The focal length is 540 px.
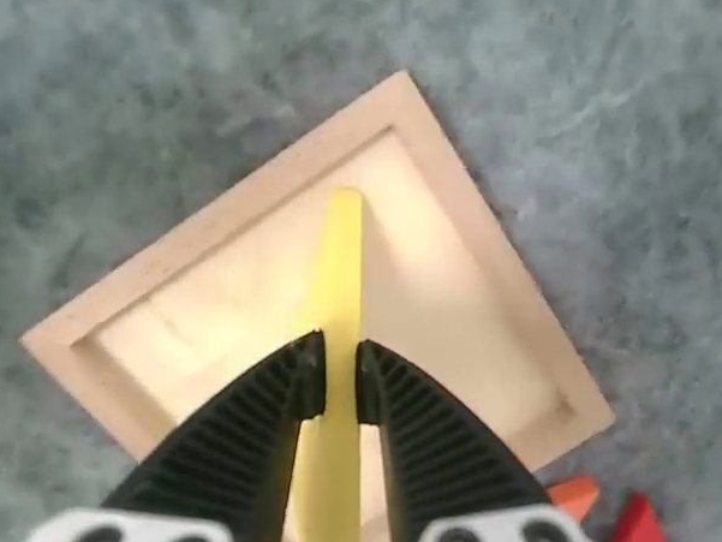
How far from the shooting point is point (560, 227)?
0.494 feet

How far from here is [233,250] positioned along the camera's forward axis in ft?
0.473

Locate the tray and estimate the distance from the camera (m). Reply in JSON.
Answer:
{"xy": [212, 210], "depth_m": 0.134}

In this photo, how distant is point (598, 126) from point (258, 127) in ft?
0.293

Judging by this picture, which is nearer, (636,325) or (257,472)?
(257,472)

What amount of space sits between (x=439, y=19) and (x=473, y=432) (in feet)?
0.320

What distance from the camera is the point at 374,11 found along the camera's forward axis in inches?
5.16

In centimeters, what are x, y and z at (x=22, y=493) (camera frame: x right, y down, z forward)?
(-10.2, 6.7, 16.8)

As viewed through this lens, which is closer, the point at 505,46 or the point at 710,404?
the point at 505,46

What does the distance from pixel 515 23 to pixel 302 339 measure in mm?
94

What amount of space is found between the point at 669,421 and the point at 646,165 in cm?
8.5

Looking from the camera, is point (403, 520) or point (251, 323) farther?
point (251, 323)

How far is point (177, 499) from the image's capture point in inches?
3.17

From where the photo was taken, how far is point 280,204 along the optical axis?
140mm

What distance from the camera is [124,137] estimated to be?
137mm

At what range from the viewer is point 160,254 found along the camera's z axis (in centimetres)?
13.6

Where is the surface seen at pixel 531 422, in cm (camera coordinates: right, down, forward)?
(5.2, 4.6, 16.5)

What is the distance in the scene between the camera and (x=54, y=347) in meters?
0.143
